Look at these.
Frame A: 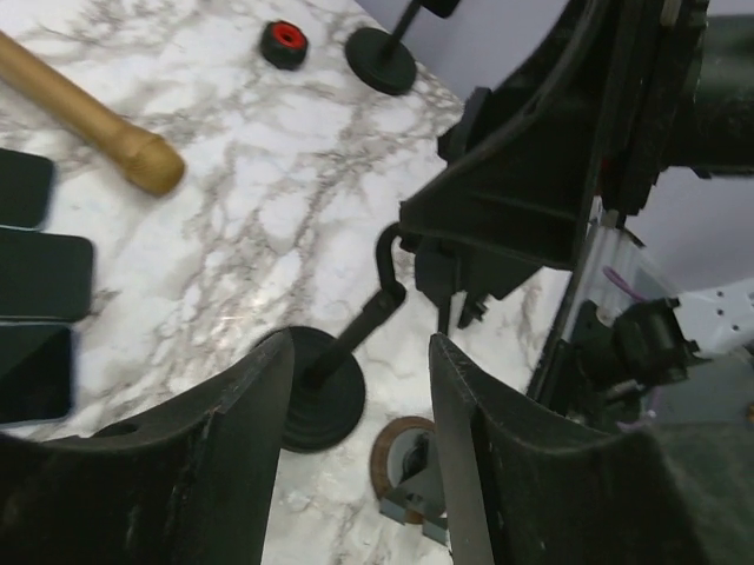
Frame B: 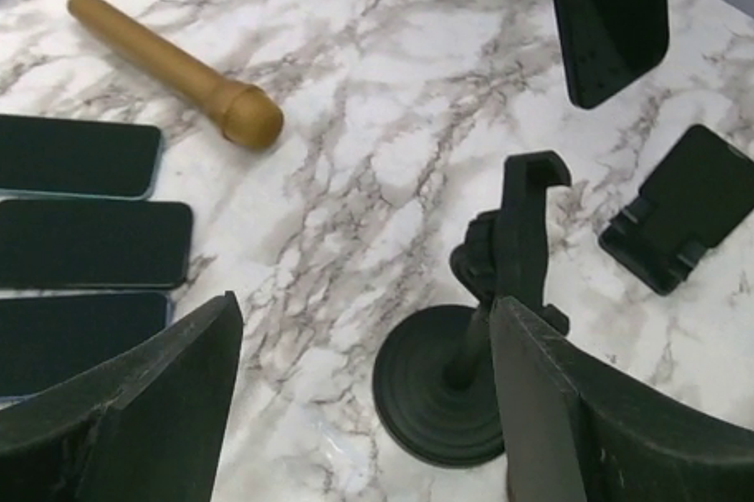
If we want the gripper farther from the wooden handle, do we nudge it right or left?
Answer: right
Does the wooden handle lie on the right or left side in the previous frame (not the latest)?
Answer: left
